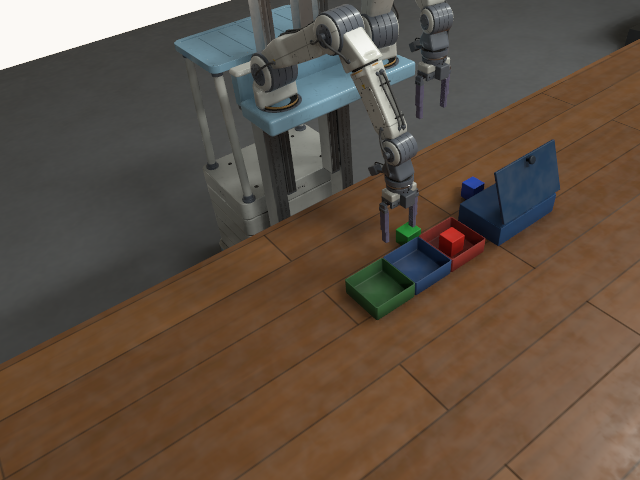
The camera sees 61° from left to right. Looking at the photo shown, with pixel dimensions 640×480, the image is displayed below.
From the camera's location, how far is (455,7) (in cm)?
508.9

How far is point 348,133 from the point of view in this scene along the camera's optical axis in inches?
78.21

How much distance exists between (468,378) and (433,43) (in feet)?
2.662

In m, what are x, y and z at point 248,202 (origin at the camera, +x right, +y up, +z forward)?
(-0.266, 0.140, 2.013)

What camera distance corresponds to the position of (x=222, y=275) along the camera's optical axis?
140.3 cm

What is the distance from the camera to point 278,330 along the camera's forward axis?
1.250m

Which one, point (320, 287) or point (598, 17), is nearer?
point (320, 287)

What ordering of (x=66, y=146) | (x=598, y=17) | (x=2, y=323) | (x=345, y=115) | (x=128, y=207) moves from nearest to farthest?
(x=345, y=115) < (x=2, y=323) < (x=128, y=207) < (x=66, y=146) < (x=598, y=17)

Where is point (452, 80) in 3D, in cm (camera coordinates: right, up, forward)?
(97.4, 117.3, 397.3)

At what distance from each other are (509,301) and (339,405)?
1.556 feet

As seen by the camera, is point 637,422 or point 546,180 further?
point 546,180

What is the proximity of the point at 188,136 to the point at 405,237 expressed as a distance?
2.642m

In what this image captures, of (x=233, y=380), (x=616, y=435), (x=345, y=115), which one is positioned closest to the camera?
(x=616, y=435)

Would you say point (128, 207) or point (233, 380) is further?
point (128, 207)

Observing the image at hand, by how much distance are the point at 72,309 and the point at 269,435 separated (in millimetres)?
1834

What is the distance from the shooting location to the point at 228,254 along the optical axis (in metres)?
1.463

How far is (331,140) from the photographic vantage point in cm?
195.4

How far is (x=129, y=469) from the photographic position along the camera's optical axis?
102.7 cm

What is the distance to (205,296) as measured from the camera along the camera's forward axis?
1352 mm

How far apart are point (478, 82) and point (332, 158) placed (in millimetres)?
2360

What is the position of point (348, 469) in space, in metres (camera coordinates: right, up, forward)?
(0.052, -0.421, 0.991)

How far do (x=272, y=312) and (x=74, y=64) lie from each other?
4462 mm

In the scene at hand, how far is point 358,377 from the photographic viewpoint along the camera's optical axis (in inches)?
44.74
